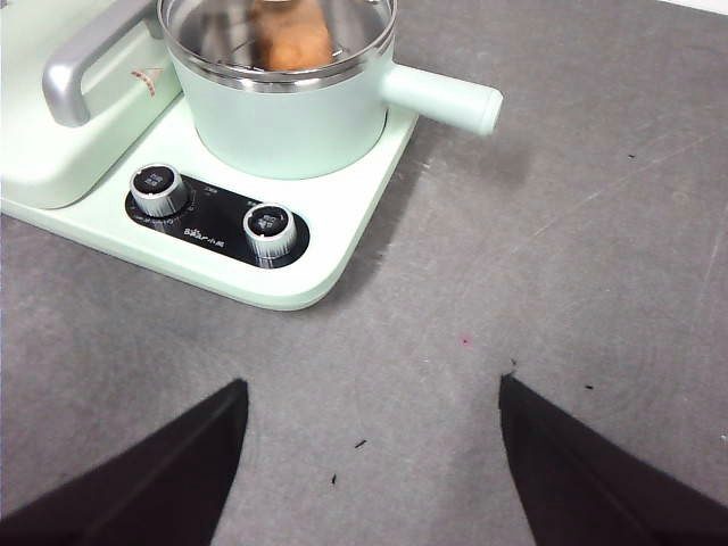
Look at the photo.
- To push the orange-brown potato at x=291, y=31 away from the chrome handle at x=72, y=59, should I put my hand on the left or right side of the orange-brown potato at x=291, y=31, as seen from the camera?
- left
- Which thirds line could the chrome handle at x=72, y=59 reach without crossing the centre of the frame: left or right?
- left
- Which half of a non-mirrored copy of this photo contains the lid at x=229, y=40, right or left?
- left
